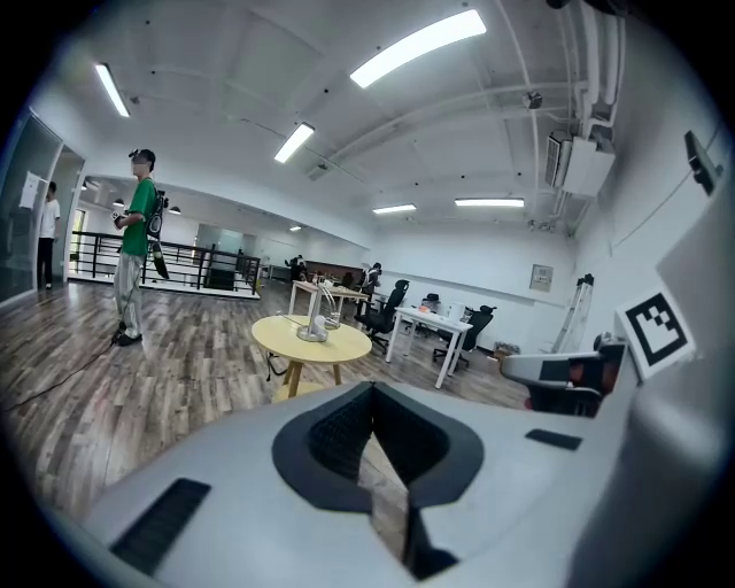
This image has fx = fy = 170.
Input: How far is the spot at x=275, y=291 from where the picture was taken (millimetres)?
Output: 5340
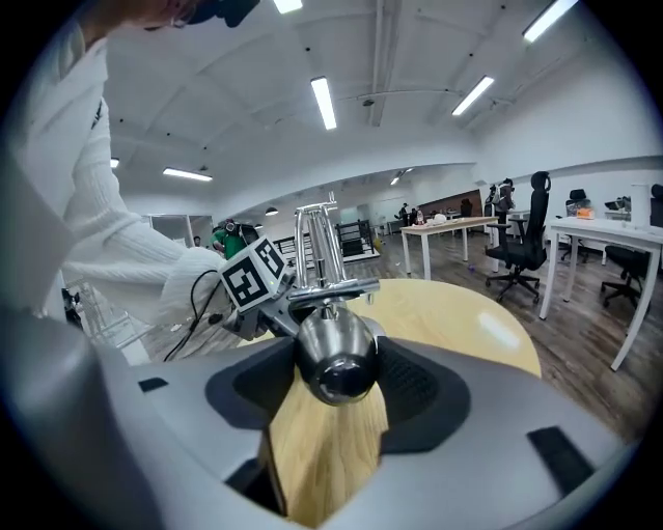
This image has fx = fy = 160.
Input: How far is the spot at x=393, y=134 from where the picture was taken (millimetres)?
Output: 3171
